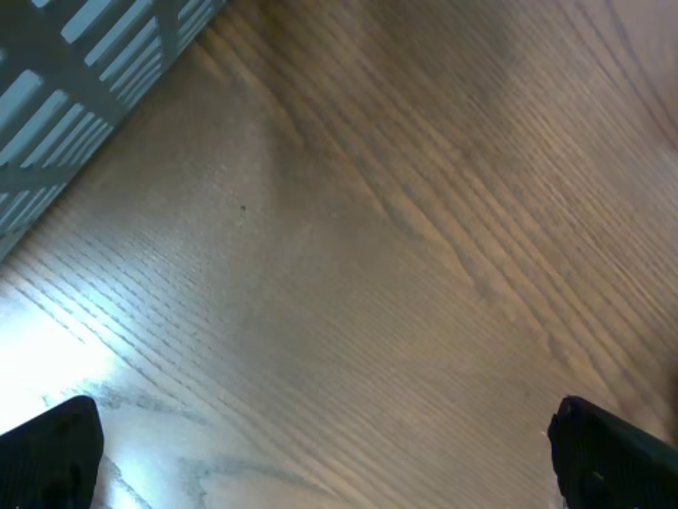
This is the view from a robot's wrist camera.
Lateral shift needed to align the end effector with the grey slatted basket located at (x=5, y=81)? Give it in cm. Left 8 cm
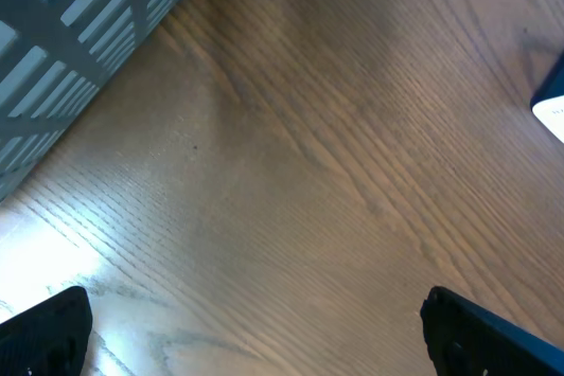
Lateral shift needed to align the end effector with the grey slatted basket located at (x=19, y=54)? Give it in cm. Left 8 cm
